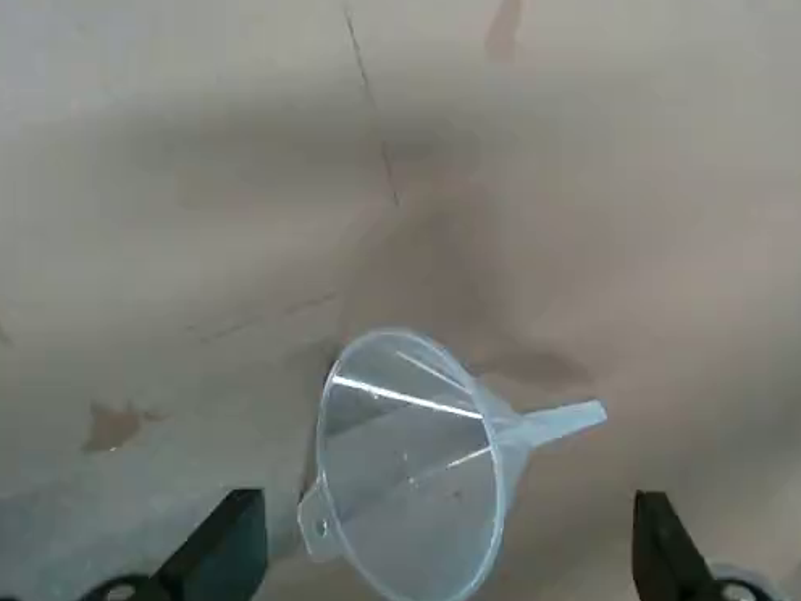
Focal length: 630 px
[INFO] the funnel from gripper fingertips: 101 millimeters
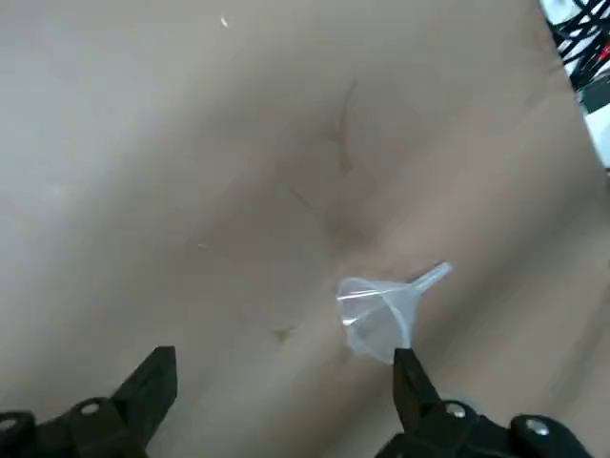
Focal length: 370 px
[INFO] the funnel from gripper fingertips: 258 millimeters
